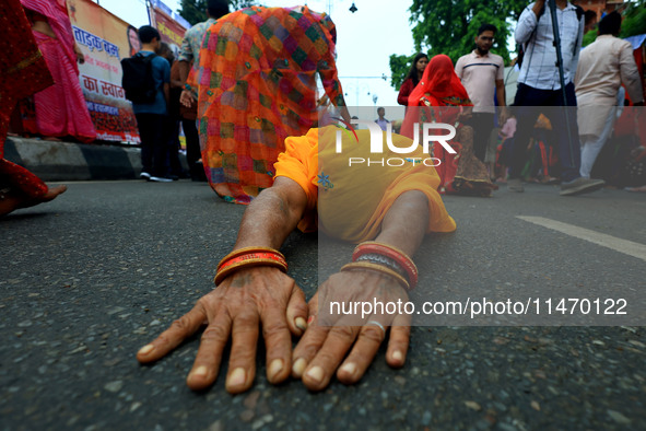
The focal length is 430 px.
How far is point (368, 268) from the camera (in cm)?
42.0
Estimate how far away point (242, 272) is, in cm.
41.8
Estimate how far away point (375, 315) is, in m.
0.37
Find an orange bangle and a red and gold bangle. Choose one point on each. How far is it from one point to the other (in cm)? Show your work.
Orange bangle: pixel (247, 265), depth ≈ 41.7 cm
Red and gold bangle: pixel (249, 260), depth ≈ 41.7 cm
Gap across the image ≈ 0.5 cm
Depth gap = 41.7 - 41.7 = 0.0 cm
Distance = sqrt(gap across the image^2 + depth gap^2) = sqrt(0.5^2 + 0.0^2) = 0.5 cm
